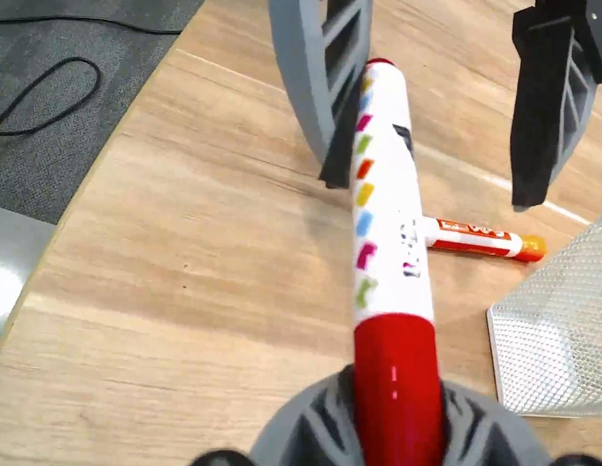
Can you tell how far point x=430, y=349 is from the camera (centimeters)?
about 8.8 centimeters

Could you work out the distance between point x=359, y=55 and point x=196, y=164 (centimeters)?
about 14.3 centimeters

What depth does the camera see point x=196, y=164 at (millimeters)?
about 253 millimeters

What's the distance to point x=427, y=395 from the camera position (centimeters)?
about 8.3 centimeters

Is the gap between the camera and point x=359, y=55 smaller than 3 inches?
no

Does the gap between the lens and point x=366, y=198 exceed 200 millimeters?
no

